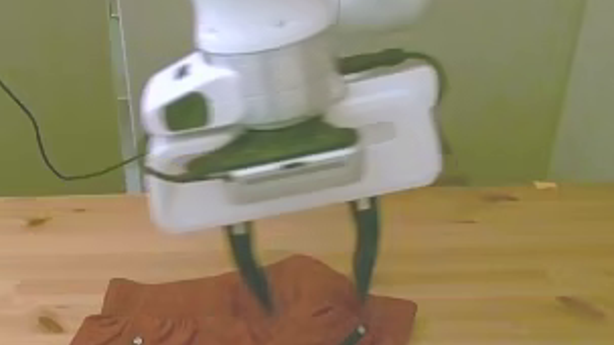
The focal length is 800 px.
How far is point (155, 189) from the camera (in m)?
0.54
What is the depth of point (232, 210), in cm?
55.3
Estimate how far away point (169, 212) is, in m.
0.56
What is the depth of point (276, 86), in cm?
48.3
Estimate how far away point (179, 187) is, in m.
0.55
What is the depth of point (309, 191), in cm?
54.6
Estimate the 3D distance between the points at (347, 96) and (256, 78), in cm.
6.9
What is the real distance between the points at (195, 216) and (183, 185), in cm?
2.4
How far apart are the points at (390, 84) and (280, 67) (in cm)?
8.1
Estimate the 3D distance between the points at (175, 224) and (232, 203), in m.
0.04
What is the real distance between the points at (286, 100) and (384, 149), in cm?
8.3
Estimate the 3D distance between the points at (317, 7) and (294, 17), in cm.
2.3
